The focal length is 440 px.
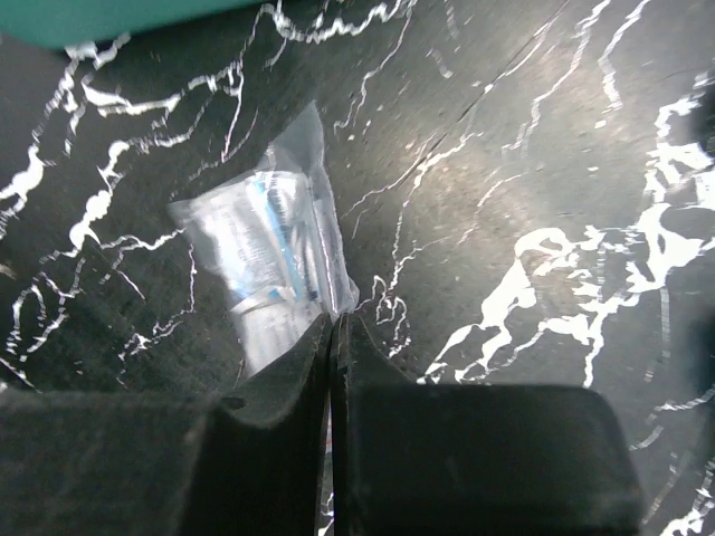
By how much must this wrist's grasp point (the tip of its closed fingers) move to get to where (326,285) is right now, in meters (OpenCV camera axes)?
(-0.005, -0.011, 0.035)

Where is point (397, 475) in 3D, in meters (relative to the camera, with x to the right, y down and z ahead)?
(0.003, 0.014, 0.030)

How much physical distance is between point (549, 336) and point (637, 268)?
0.151 ft

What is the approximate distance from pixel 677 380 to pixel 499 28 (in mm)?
166

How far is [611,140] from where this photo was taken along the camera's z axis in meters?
0.177

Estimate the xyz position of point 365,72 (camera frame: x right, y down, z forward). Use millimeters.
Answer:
(3, -82, 180)

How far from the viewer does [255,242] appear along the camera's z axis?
0.590 ft

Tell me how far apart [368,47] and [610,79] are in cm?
9.9

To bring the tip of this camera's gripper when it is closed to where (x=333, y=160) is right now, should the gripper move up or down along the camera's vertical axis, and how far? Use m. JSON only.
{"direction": "up", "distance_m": 0.064}

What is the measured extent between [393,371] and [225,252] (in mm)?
115

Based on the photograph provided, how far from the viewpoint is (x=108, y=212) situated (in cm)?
19.4

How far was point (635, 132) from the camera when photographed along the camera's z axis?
176 mm

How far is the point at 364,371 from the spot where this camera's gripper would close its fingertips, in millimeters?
59

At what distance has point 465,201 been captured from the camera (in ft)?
0.604

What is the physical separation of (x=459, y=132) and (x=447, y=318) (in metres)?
0.079

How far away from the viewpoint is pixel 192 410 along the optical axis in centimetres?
3.2

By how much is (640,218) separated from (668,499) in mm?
127

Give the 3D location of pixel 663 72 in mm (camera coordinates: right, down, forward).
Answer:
(121, -80, 173)

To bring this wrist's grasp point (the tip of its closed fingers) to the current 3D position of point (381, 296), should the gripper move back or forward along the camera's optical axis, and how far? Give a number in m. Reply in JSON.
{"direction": "forward", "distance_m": 0.042}

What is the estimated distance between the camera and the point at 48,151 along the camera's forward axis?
7.57 inches

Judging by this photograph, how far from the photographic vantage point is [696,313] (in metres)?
0.184

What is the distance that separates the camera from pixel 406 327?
19.2 centimetres
